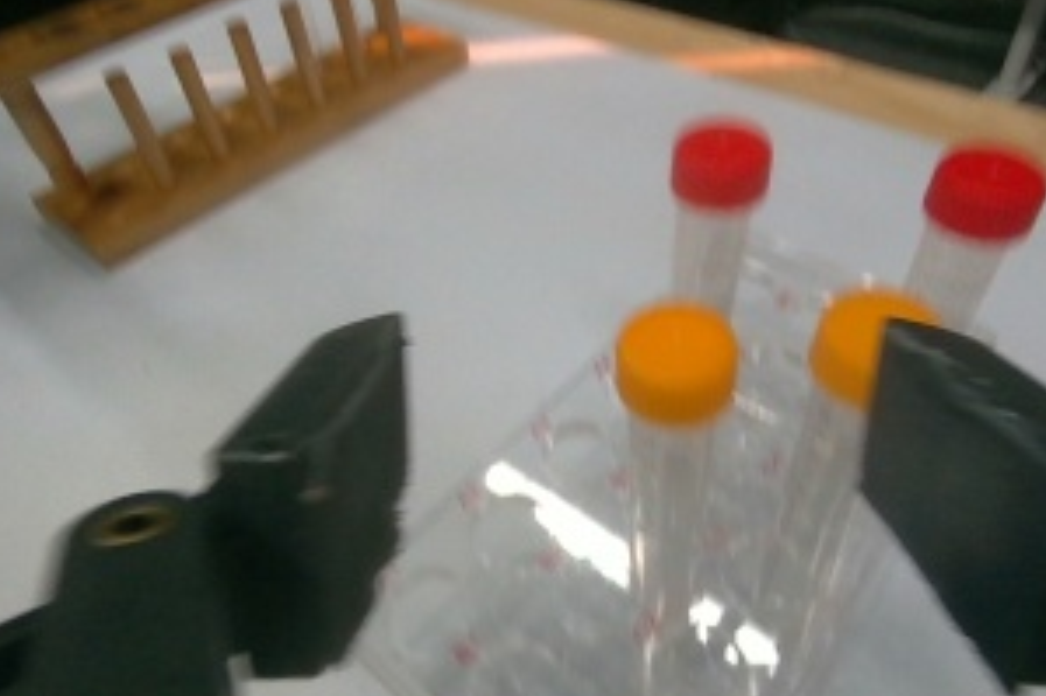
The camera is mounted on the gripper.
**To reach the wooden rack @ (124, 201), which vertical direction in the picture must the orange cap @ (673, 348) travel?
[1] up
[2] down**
[1] up

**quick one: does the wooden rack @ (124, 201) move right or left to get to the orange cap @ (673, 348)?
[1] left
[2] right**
[2] right

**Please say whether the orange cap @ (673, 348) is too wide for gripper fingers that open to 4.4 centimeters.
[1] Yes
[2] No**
[2] No

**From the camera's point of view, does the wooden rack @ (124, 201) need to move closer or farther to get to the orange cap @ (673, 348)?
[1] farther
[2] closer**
[2] closer

